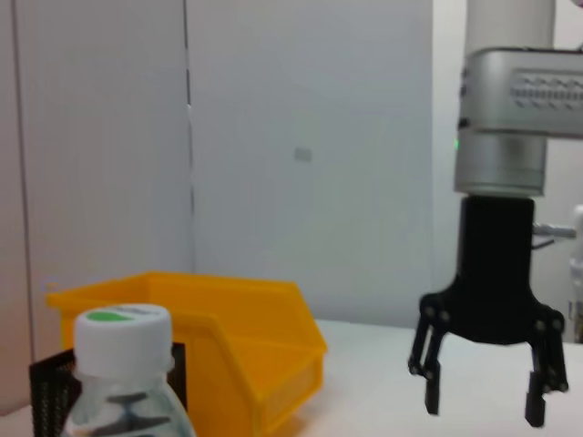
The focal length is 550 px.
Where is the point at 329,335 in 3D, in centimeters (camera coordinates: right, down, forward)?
(6.3, 16.3, 78.9)

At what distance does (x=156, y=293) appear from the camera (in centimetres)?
60.8

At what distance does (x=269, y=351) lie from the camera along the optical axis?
0.543 meters

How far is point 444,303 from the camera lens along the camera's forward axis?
34.6 cm

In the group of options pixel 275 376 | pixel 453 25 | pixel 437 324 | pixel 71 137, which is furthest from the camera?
pixel 453 25

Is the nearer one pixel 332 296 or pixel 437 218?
pixel 332 296

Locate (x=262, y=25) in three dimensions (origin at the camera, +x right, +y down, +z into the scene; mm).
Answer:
(-36, -314, 896)

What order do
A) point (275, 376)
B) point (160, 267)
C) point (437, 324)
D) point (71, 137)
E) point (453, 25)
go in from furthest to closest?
point (453, 25) > point (160, 267) > point (71, 137) > point (275, 376) > point (437, 324)

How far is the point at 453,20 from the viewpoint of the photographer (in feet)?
8.425

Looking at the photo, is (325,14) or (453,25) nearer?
(325,14)

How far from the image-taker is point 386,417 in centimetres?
52.0

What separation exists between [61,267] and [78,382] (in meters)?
0.316

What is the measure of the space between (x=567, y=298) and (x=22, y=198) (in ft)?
8.281

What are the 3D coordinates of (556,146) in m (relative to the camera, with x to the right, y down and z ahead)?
(1.203, -0.333, 2.489)

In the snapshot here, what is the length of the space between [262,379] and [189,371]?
0.398ft

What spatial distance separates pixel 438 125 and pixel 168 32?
6.447 feet

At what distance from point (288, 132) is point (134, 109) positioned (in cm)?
24.9

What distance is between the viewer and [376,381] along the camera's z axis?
608mm

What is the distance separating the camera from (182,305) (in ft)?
1.945

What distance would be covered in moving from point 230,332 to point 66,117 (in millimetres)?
305

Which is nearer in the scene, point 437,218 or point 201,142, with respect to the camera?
point 201,142

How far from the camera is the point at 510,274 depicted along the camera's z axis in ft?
1.077

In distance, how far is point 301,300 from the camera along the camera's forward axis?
0.538 m
